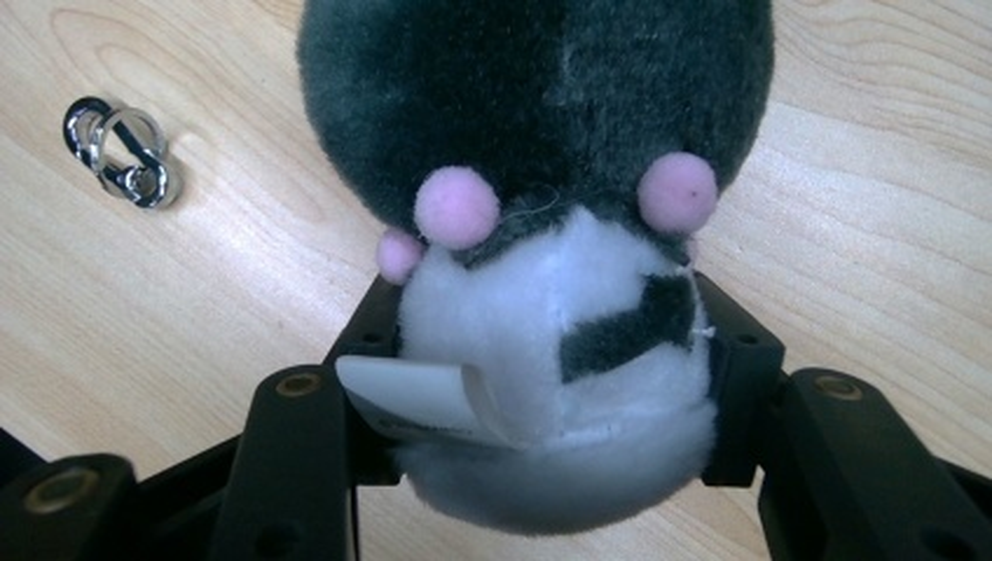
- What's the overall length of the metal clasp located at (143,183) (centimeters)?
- 4.8 centimeters
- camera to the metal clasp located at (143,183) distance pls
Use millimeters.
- 173 millimeters
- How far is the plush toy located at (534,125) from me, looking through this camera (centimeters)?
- 6.8 centimeters
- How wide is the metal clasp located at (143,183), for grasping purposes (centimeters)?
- 2.8 centimeters
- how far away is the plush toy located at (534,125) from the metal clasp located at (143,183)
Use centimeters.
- 16.5 centimeters
